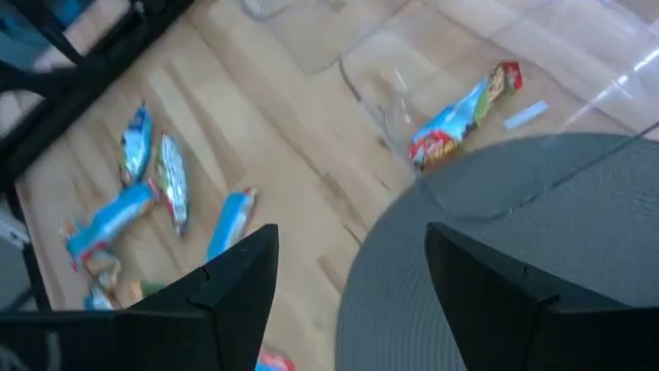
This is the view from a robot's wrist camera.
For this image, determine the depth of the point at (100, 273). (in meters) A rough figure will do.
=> about 0.39 meters
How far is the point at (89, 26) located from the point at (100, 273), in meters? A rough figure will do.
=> about 0.43 meters
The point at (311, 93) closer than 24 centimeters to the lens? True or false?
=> false
